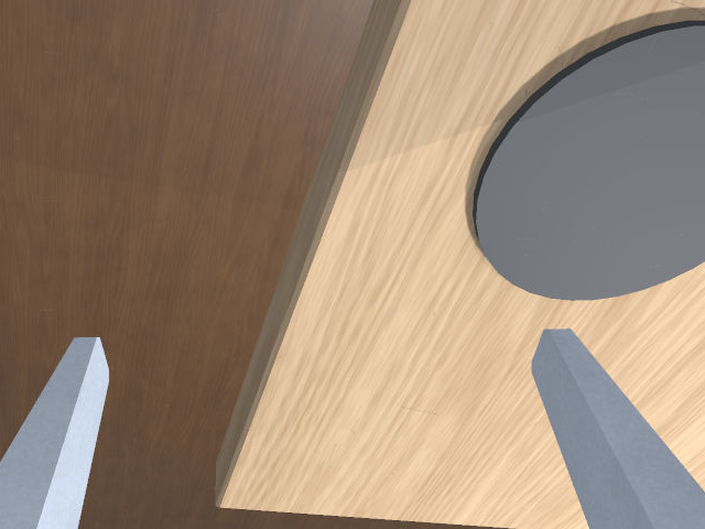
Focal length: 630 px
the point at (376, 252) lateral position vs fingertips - right: 2.7 cm
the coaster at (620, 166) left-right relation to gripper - right
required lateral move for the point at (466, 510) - right
